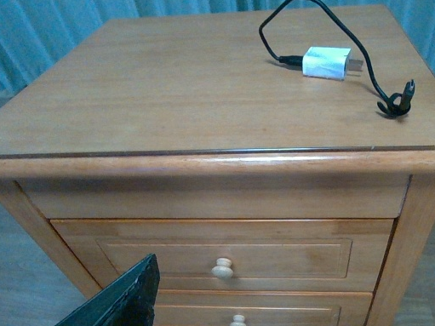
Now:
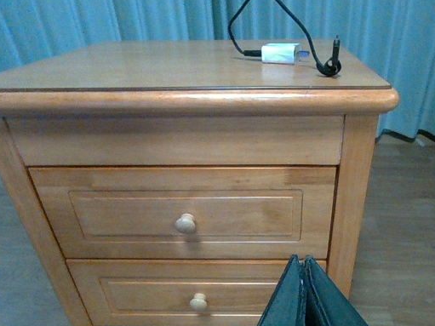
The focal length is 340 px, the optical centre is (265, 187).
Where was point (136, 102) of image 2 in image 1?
[159, 169]
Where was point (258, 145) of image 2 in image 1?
[303, 201]
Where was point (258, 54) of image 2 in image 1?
[297, 64]
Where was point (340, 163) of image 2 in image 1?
[399, 216]
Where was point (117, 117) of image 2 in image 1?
[139, 178]
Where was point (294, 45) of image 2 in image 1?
[343, 54]
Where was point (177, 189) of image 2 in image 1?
[211, 238]
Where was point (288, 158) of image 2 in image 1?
[337, 212]
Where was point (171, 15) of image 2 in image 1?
out of view
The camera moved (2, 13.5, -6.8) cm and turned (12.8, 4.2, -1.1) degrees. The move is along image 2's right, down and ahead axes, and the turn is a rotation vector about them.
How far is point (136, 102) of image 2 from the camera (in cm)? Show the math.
Match in image 1: (159, 169)
Lens distortion: small
With the camera's turn undone = (159, 169) rotated by (-12.8, -4.2, 1.1) degrees = (129, 244)
Shift in y = 244 - 102 = 142 px
Pixels from centre = 244 - 187 = 57 px
Depth = (focal length * move down - pixels from centre * move ahead) / shift = (340 * 13.5 - 57 * (-6.8)) / 142 = (4590 - (-387.6)) / 142 = 4977.6 / 142 = 35.1 cm
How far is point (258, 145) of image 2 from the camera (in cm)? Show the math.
Match in image 1: (303, 201)
Lens distortion: small
With the camera's turn undone = (303, 201) rotated by (-12.8, -4.2, 1.1) degrees = (278, 279)
Shift in y = 279 - 145 = 134 px
Pixels from centre = 279 - 187 = 92 px
Depth = (focal length * move down - pixels from centre * move ahead) / shift = (340 * 13.5 - 92 * (-6.8)) / 134 = (4590 - (-625.6)) / 134 = 5215.6 / 134 = 38.9 cm
